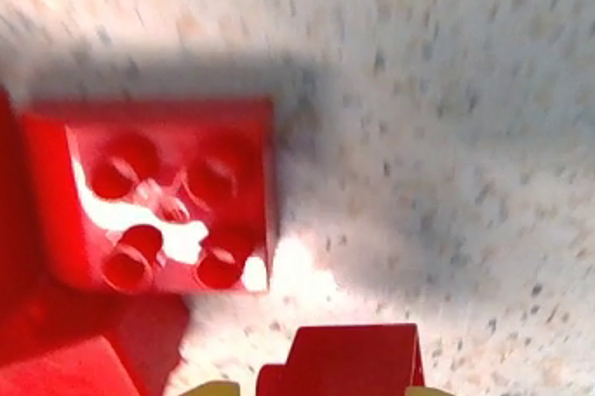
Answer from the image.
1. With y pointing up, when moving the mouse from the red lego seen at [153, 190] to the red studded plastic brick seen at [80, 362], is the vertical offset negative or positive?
Negative.
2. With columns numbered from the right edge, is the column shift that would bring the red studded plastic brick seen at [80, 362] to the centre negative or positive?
Negative.
